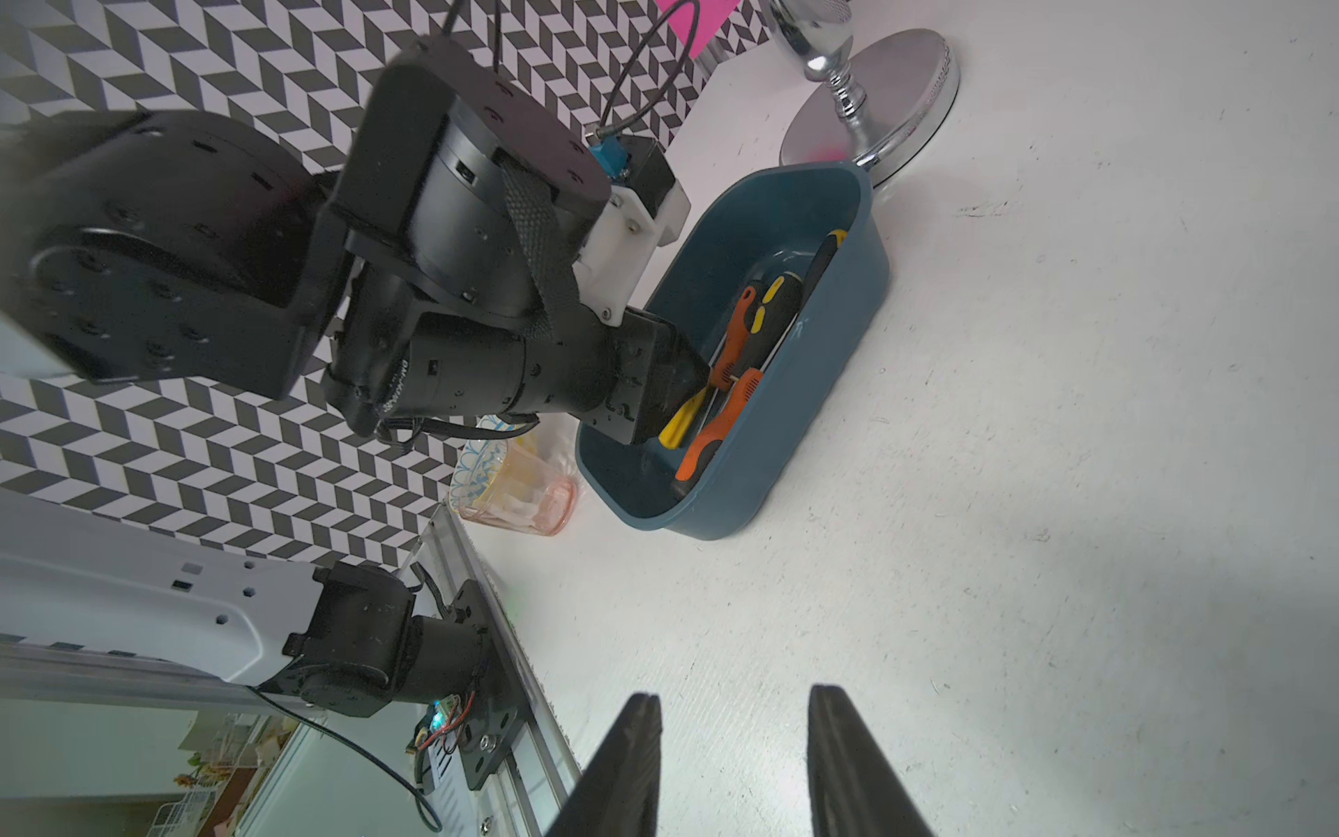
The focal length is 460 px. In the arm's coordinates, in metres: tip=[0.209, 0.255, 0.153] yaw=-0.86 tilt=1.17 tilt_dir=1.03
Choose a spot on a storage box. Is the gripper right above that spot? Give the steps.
Storage box: pixel (813, 376)
Where the gripper would land: (932, 745)
Offset right in the image ≈ -0.014 m
Offset up in the image ≈ 0.171 m
Image right, in the arm's axes = (cos(yaw), sin(yaw)) = (cos(-0.86), sin(-0.86)) = (0.652, -0.758)
Image up, in the arm's axes = (-sin(yaw), cos(yaw)) = (0.758, 0.652)
Move = offset right * image right + offset up * image up = -0.014 * (0.652, -0.758) + 0.171 * (0.758, 0.652) = (0.120, 0.122) m
New position = tip + move = (0.209, 0.255) + (0.120, 0.122) = (0.329, 0.377) m
Length of the move = sqrt(0.120^2 + 0.122^2) = 0.171 m
Lined up (within 0.02 m)? 0.171 >= 0.02, so no
